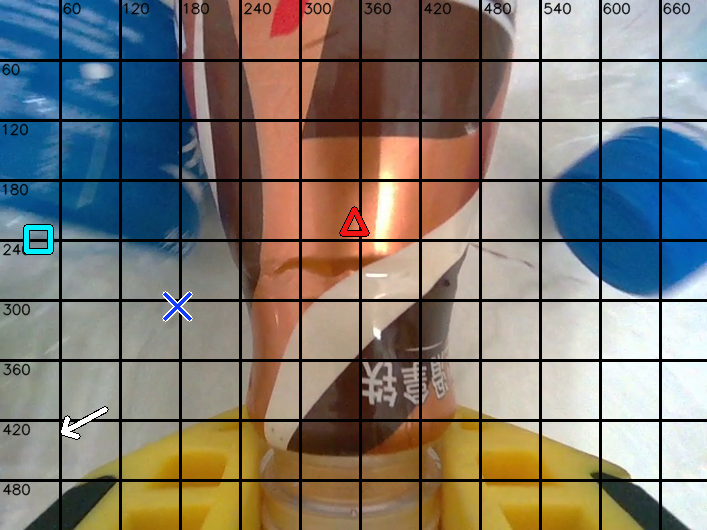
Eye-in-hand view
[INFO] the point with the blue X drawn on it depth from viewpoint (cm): 12.2
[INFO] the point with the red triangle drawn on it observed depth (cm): 5.9
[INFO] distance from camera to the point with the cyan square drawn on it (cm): 12.7
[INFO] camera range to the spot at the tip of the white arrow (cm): 11.9
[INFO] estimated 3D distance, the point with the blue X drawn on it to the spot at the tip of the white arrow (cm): 4.7
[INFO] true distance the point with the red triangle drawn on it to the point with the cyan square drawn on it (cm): 11.5
